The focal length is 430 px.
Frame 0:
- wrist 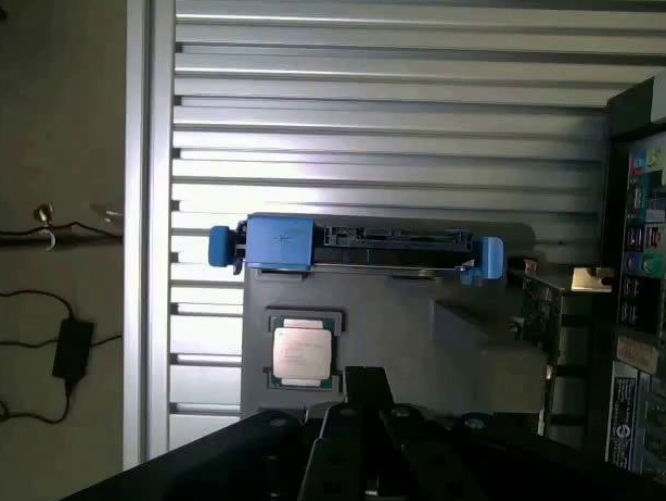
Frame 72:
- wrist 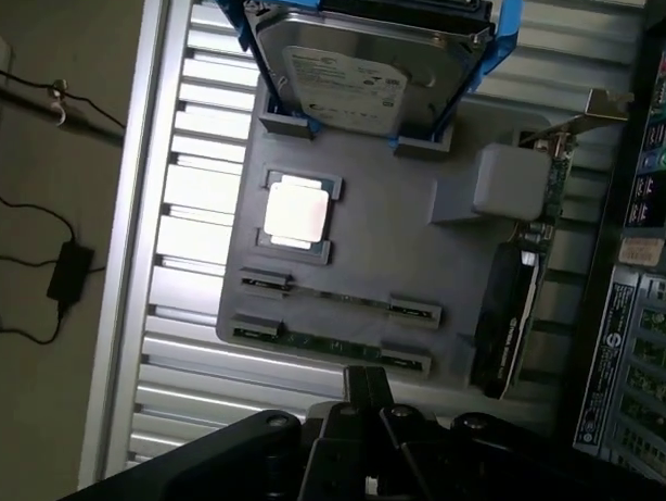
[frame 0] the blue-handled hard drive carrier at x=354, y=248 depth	17.3 centimeters
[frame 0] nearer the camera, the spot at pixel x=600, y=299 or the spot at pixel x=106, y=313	The spot at pixel x=600, y=299
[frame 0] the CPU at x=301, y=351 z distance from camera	30.8 centimeters
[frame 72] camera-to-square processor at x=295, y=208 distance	30.3 centimeters
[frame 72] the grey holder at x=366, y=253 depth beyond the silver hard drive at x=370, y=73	11.0 centimeters
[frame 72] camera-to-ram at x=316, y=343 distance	31.3 centimeters
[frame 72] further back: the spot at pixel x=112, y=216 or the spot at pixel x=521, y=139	The spot at pixel x=112, y=216
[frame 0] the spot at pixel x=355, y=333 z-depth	32.1 centimeters
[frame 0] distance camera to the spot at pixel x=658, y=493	7.5 centimeters
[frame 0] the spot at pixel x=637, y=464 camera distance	30.4 centimeters
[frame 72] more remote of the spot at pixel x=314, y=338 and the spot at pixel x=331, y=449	The spot at pixel x=314, y=338
